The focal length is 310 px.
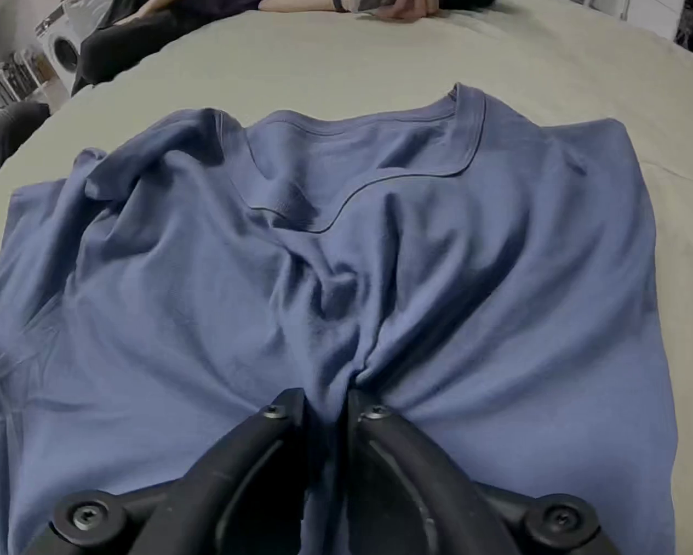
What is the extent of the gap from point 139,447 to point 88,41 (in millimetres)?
684

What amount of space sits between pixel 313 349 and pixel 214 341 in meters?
0.04

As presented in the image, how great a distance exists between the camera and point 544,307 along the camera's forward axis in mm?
109

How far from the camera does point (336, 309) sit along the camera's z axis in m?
0.11

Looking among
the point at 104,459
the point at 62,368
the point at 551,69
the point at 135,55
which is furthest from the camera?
the point at 135,55

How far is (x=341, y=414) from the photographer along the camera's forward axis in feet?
0.32

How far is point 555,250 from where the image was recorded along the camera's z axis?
4.43 inches

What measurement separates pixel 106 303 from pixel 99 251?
33 mm

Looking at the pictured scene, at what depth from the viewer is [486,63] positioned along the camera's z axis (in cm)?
23.4

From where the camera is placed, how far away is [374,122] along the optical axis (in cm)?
15.4

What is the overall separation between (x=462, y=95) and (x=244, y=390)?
0.18m

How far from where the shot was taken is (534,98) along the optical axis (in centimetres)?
19.9

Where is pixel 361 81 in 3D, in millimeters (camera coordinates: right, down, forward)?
(15, -165, 229)

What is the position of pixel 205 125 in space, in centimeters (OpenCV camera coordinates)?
(-8.1, -8.7, 15.3)

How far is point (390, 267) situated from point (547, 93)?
23.8cm

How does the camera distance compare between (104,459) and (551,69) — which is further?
(551,69)

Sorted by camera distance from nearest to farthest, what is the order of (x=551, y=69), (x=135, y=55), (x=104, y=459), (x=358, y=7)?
(x=104, y=459), (x=551, y=69), (x=358, y=7), (x=135, y=55)

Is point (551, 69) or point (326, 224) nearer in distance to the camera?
point (326, 224)

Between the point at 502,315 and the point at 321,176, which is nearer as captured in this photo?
the point at 502,315

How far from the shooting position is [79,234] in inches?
5.70

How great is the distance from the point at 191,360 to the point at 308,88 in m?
0.23

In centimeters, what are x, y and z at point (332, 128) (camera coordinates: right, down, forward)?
(-0.7, -8.1, 15.7)

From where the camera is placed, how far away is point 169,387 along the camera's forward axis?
0.11m
